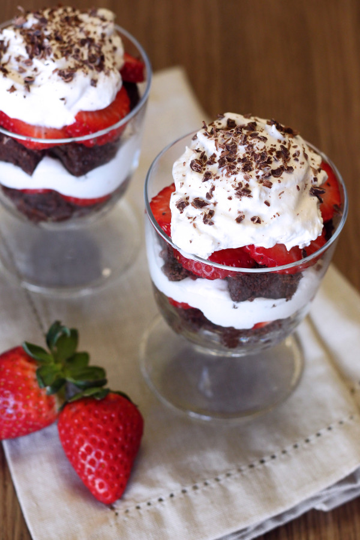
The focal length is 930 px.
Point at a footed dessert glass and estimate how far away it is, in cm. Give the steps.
Position in the image: (224, 318)
Opposite edges: (191, 136), (234, 419)
Apparent span = √((234 - 191)² + (419 - 136)²) = 286 px
True span ≈ 12.9 cm
Depth = focal length · true span / apparent span = 930 · 12.9 / 286 = 41.9 cm
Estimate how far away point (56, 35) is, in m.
0.449
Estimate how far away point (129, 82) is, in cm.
46.3
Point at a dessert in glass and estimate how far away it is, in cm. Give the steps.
Position in the image: (236, 264)
Opposite edges: (210, 417), (260, 120)
Apparent span = √((260 - 210)² + (417 - 120)²) = 301 px
True span ≈ 12.7 cm
Depth = focal length · true span / apparent span = 930 · 12.7 / 301 = 39.2 cm
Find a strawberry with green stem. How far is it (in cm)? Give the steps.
Position in the image: (101, 440)
Opposite edges: (95, 388), (110, 503)
Apparent span = √((110 - 95)² + (503 - 388)²) = 116 px
True span ≈ 5.1 cm
Depth = focal length · true span / apparent span = 930 · 5.1 / 116 = 40.9 cm
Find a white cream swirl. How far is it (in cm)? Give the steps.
Position in the image: (246, 187)
Opposite edges: (170, 204), (324, 171)
Apparent span = √((324 - 170)² + (204 - 171)²) = 157 px
True span ≈ 6.4 cm
Depth = focal length · true span / apparent span = 930 · 6.4 / 157 = 37.9 cm
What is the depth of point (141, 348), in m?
0.477
